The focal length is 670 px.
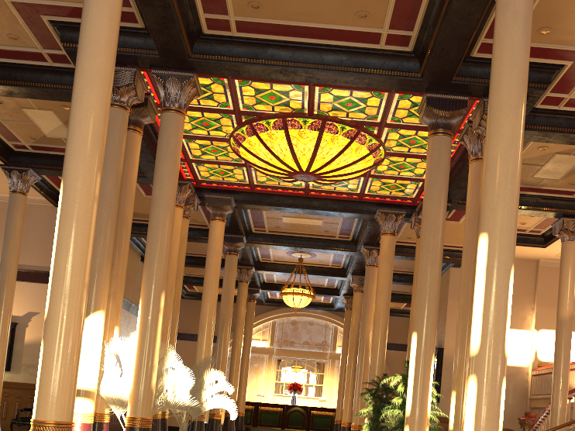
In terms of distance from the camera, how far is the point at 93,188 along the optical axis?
651 cm

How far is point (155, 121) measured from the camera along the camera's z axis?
11.7 metres

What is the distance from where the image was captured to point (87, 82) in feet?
22.0

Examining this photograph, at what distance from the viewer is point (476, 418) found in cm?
580

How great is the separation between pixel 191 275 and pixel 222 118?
15409mm

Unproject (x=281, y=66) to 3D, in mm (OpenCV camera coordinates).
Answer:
(-109, -2012, 10027)

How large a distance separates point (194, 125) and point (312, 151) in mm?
2257

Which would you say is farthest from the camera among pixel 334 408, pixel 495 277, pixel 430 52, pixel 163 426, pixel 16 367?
pixel 334 408

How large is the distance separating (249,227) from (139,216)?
3069 mm

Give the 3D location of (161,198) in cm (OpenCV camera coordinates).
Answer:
(-181, -23, 999)

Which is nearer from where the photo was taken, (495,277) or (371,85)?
(495,277)

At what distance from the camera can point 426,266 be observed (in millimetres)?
9669

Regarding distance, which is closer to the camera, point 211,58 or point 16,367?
point 211,58

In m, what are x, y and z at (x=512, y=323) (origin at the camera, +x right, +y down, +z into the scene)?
(6.86, 3.21, 20.05)

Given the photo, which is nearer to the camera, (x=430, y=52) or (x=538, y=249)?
(x=430, y=52)

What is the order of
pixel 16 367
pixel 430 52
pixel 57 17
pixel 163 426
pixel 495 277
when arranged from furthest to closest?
pixel 16 367 > pixel 163 426 > pixel 57 17 > pixel 430 52 > pixel 495 277

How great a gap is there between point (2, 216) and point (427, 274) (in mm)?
13302

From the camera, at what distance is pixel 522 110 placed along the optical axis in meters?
6.62

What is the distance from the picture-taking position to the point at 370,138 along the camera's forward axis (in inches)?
489

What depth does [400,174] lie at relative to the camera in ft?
47.0

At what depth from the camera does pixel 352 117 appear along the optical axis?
12.0 m

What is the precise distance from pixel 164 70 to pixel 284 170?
344 cm

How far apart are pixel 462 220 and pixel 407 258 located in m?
3.39
